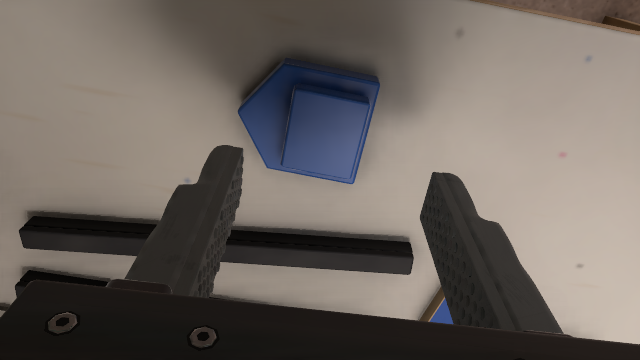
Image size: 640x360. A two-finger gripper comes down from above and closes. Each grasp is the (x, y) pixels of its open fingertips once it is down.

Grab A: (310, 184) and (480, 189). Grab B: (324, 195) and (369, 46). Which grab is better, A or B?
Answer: B

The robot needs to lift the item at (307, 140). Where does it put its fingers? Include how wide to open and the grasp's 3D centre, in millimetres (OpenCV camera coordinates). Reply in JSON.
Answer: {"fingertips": [[216, 101], [390, 136]], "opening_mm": 80, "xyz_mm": [-7, -28, 208]}

